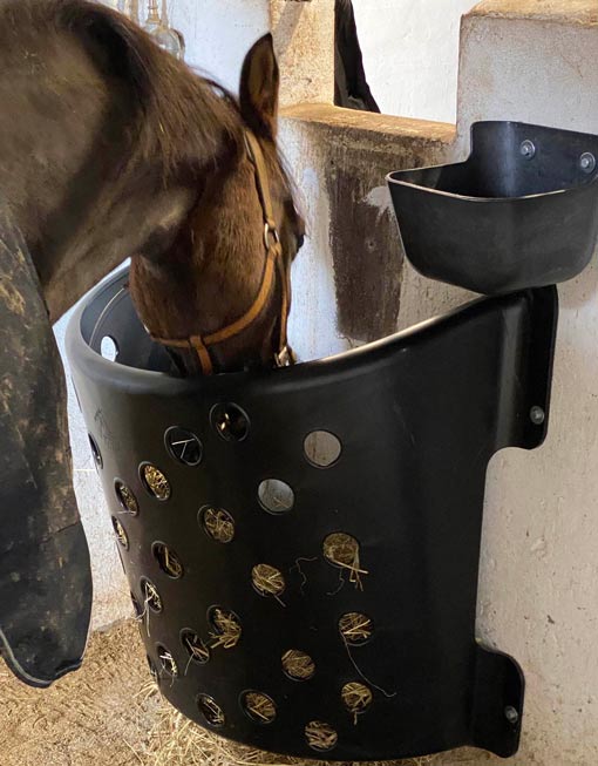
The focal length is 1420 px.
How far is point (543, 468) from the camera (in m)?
2.503
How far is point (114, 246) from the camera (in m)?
2.245
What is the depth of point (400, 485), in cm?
239.5
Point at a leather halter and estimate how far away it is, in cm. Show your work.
Position in the image: (265, 280)
Opposite edges: (209, 374), (258, 142)
Apparent size = sqrt((258 - 209)^2 + (374 - 142)^2) = 237 px
Physical size ≈ 42.0 cm
Depth = focal length * physical size / apparent size = 1420 * 42.0 / 237 = 251.6 cm
